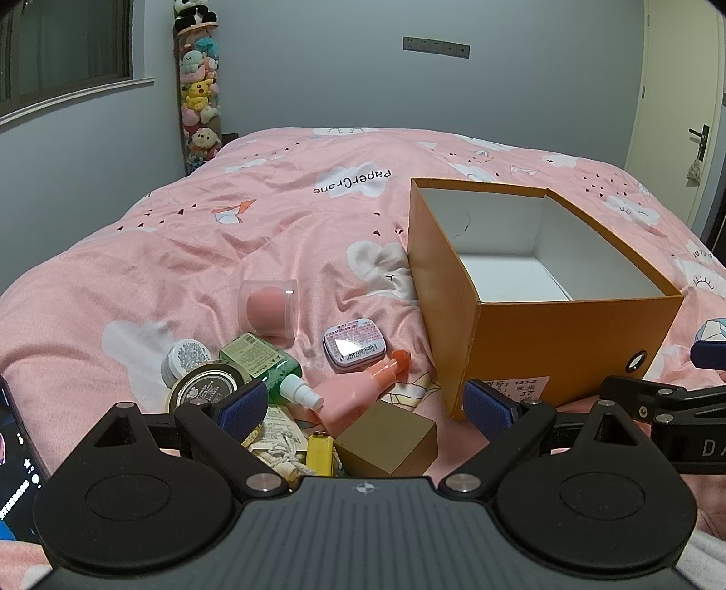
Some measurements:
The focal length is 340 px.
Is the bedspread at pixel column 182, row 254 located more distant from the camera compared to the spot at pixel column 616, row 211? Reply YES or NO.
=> NO
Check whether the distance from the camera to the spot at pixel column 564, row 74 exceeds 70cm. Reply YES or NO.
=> YES
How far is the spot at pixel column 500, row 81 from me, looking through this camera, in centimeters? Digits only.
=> 172.1
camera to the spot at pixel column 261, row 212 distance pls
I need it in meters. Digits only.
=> 0.563
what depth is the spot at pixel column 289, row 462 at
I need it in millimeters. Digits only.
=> 226
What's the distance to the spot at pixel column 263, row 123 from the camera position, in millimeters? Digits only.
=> 1911
